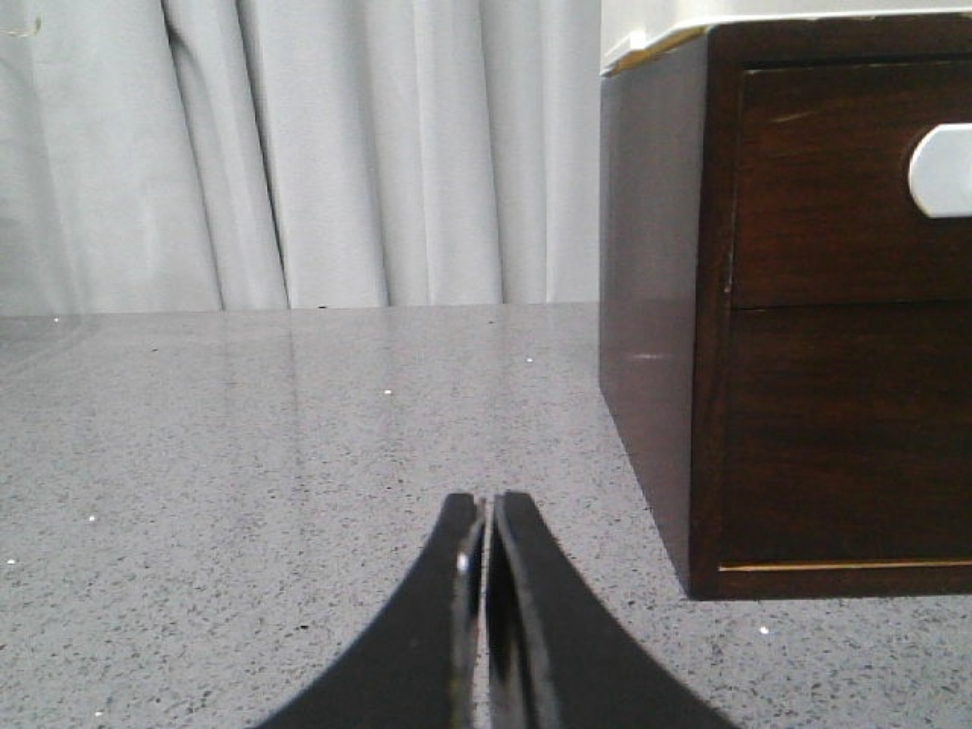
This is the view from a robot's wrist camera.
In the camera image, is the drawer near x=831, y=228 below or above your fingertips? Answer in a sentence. In the camera image, the drawer near x=831, y=228 is above the fingertips.
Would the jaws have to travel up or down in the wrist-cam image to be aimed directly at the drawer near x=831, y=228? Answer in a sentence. In the camera picture, the vertical way to aim at the drawer near x=831, y=228 is up.
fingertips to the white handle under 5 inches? No
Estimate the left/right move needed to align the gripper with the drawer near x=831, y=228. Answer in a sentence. The lateral shift required before the jaws line up with the drawer near x=831, y=228 is 4.7 inches to the right.
